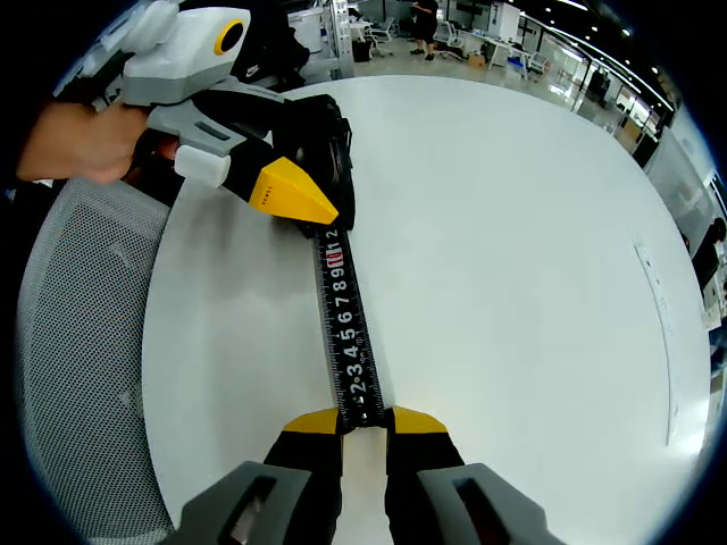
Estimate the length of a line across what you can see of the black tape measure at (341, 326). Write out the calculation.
Real size ≈ 2.2 cm
Edge pixels: (324, 330), (365, 323)
Apparent size = √((365 - 324)² + (330 - 323)²) = 42 px
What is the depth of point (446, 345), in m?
0.138
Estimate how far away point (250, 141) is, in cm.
10.4
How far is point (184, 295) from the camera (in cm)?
16.2
